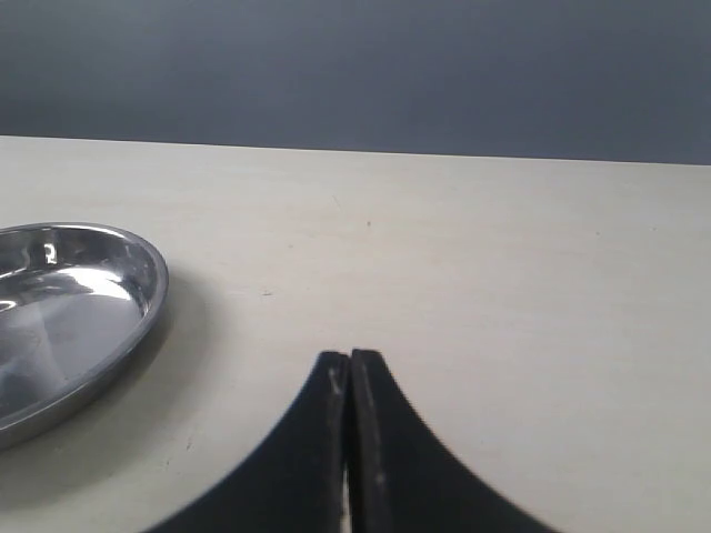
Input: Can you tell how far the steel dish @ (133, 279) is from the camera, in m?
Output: 0.388 m or so.
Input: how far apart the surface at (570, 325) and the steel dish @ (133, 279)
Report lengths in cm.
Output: approx 30.3 cm
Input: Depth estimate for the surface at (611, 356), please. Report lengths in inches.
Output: Close to 13.7 in.
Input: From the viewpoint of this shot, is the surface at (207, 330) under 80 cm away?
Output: yes
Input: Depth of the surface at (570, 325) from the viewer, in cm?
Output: Looks like 37.1 cm.
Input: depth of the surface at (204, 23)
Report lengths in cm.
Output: I'd say 70.2 cm.
